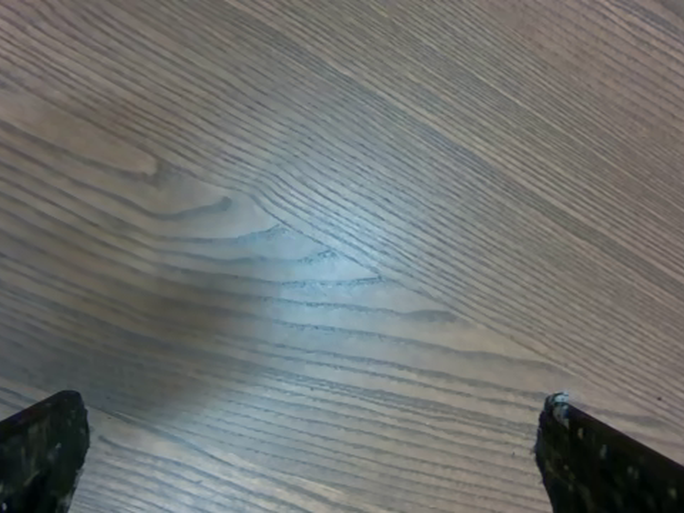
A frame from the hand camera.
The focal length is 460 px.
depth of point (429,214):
27 centimetres
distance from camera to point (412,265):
27 centimetres
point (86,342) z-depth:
22 centimetres
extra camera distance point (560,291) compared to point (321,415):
5 centimetres
